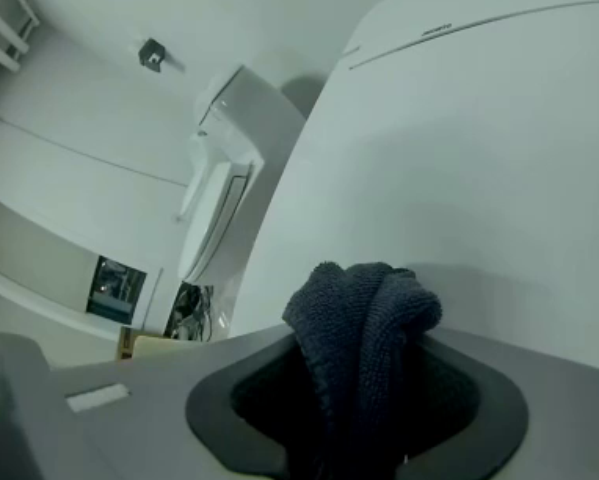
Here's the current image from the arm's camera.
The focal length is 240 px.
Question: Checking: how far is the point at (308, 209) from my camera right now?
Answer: approximately 233 millimetres

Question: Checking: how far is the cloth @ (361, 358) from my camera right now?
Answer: approximately 81 millimetres

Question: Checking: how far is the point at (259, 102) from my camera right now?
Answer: approximately 666 millimetres

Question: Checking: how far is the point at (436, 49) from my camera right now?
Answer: approximately 145 millimetres

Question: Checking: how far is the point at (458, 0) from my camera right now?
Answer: approximately 131 millimetres

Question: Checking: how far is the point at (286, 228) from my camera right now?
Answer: approximately 257 millimetres

